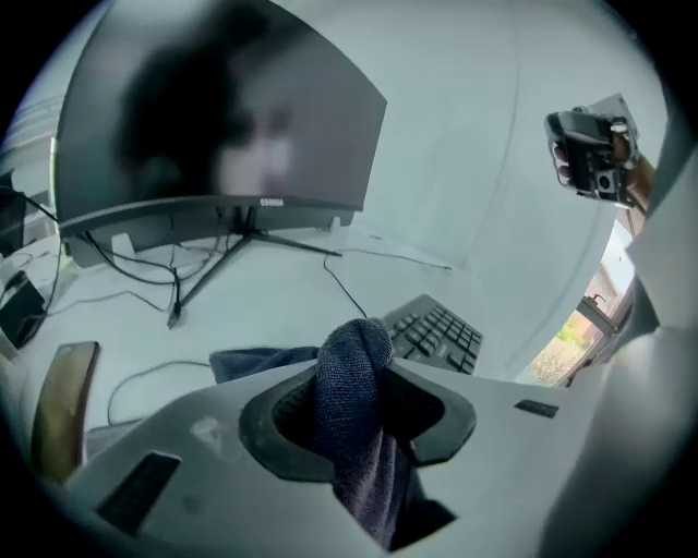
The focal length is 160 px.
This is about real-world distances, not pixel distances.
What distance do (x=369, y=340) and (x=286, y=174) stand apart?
0.950 ft

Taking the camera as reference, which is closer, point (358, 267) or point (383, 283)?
point (383, 283)

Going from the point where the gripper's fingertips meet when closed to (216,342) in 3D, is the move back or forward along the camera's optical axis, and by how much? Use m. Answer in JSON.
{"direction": "forward", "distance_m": 0.019}

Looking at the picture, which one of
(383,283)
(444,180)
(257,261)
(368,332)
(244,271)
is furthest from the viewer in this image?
(444,180)

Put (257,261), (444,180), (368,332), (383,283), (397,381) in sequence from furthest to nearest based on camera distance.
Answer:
(444,180), (383,283), (257,261), (368,332), (397,381)

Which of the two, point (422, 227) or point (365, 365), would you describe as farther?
point (422, 227)

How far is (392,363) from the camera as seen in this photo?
93mm

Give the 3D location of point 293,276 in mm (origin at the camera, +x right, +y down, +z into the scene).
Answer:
(-99, -3, 271)

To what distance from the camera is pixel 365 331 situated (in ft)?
0.326

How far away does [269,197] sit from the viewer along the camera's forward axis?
0.241 m

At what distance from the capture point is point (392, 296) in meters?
0.301

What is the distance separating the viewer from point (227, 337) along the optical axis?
5.47 inches

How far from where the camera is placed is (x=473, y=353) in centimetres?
18.6

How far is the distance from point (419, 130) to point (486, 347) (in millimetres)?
920

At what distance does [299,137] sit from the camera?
0.739ft

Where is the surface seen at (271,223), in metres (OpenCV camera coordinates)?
(-0.205, -0.136, 0.380)

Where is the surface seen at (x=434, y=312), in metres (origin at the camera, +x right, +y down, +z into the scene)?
(0.135, 0.056, 0.251)

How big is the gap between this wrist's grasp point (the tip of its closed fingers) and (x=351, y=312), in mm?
122

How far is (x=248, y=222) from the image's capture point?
0.304m

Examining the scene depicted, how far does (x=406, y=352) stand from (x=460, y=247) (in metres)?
0.701

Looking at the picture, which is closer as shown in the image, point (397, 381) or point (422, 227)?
point (397, 381)

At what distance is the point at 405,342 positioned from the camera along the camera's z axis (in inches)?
6.82

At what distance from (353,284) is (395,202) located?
644 millimetres

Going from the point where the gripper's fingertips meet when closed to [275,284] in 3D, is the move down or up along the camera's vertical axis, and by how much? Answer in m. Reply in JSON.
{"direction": "up", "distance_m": 0.043}

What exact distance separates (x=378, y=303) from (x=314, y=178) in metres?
0.273

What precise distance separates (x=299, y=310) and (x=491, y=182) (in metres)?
0.862

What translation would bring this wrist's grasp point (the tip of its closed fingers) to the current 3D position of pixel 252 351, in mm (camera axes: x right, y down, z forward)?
(-106, 19, 29)
